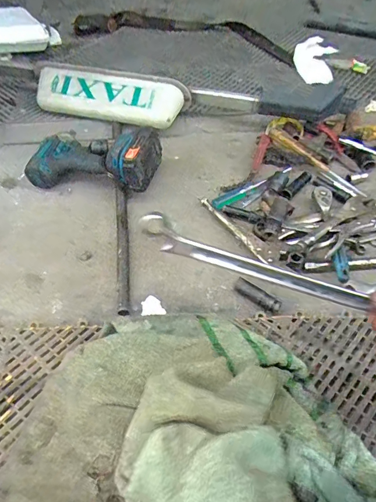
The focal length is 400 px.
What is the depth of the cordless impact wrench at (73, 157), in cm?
77.1
